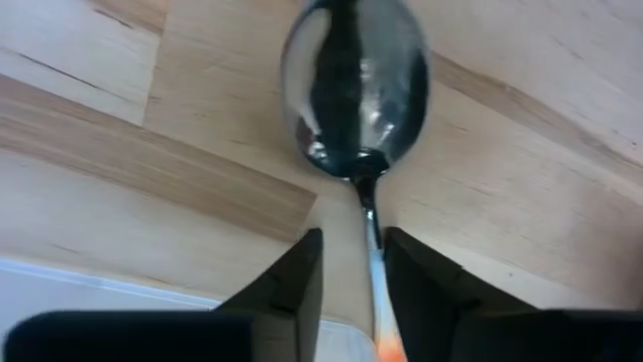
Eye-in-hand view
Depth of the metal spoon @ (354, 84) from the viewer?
0.07 meters.
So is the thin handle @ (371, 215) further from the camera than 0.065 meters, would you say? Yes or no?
Yes.
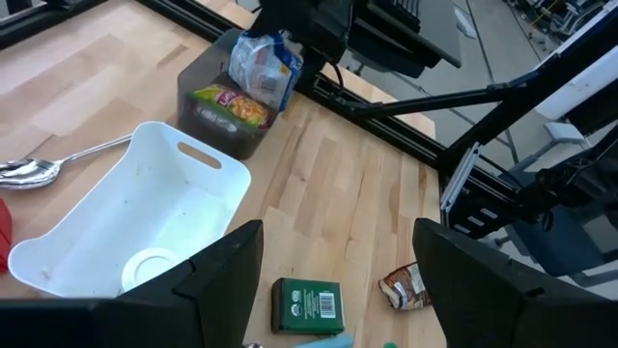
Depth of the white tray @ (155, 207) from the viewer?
0.38 meters.
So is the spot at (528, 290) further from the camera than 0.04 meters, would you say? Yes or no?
Yes.
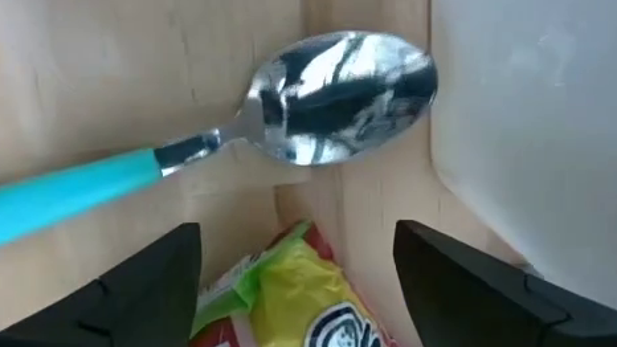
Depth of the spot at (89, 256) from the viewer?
0.14 meters.
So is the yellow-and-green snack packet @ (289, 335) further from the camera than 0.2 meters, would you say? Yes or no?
No.
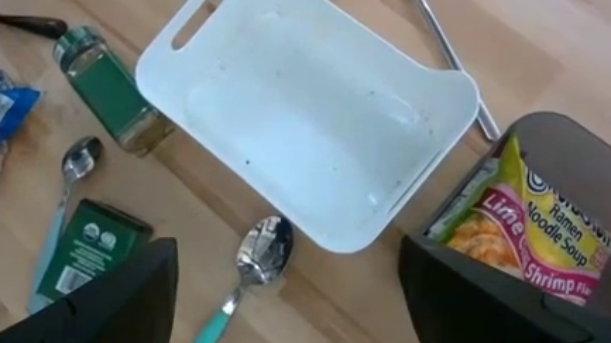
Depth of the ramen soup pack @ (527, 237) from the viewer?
0.28 meters.
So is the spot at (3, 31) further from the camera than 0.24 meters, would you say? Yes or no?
Yes.
